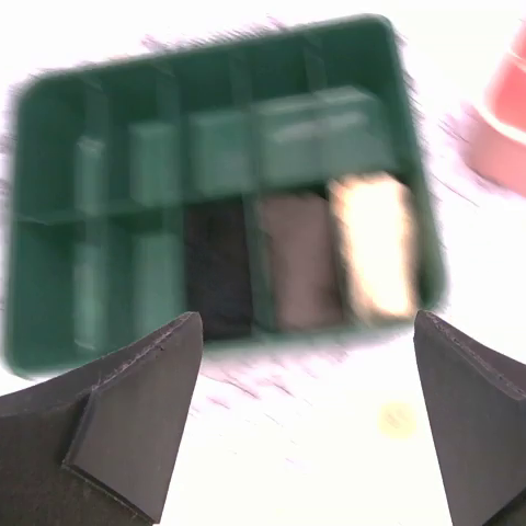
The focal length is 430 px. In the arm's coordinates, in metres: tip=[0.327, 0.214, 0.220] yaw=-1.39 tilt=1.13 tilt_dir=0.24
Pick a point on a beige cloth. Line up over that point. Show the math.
Beige cloth: pixel (295, 219)
Where the gripper would land: (341, 355)
Gap right in the image ≈ -0.030 m
Gap up in the image ≈ 0.095 m
Image right, in the arm's axes = (cos(yaw), sin(yaw)) = (cos(-1.39), sin(-1.39)) = (0.180, -0.984)
Image up, in the arm's axes = (-sin(yaw), cos(yaw)) = (0.984, 0.180)
Move = gap right * image right + gap up * image up = -0.030 * (0.180, -0.984) + 0.095 * (0.984, 0.180) = (0.088, 0.047) m
Goal = tip + move = (0.327, 0.214) + (0.088, 0.047) = (0.415, 0.261) m
Distance to move = sqrt(0.088^2 + 0.047^2) = 0.100 m
Lined up before moving (within 0.02 m)? 0.100 >= 0.02, so no
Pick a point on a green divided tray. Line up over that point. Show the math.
Green divided tray: pixel (127, 143)
Where the gripper would land: (341, 355)
Gap right in the image ≈ -0.190 m
Gap up in the image ≈ 0.186 m
Image right, in the arm's axes = (cos(yaw), sin(yaw)) = (cos(-1.39), sin(-1.39)) = (0.180, -0.984)
Image up, in the arm's axes = (-sin(yaw), cos(yaw)) = (0.984, 0.180)
Move = gap right * image right + gap up * image up = -0.190 * (0.180, -0.984) + 0.186 * (0.984, 0.180) = (0.149, 0.220) m
Goal = tip + move = (0.327, 0.214) + (0.149, 0.220) = (0.476, 0.434) m
Distance to move = sqrt(0.149^2 + 0.220^2) = 0.266 m
Lined up before moving (within 0.02 m)? 0.266 >= 0.02, so no
